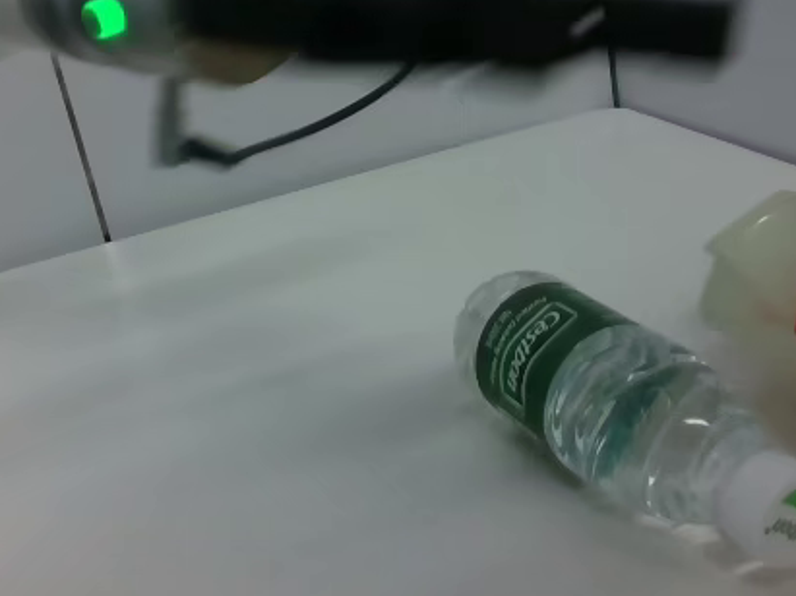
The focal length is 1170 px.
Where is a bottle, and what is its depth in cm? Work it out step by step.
Pixel: (634, 413)
Opposite edges: (597, 489), (692, 355)
Apparent span = sqrt((692 - 597)^2 + (489 - 355)^2) = 164 px
Real span ≈ 5.7 cm
Distance from the camera = focal length * real span / apparent span = 1170 * 5.7 / 164 = 40.7 cm
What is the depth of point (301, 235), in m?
0.76
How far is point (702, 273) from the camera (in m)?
0.60
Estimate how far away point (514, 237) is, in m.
0.69
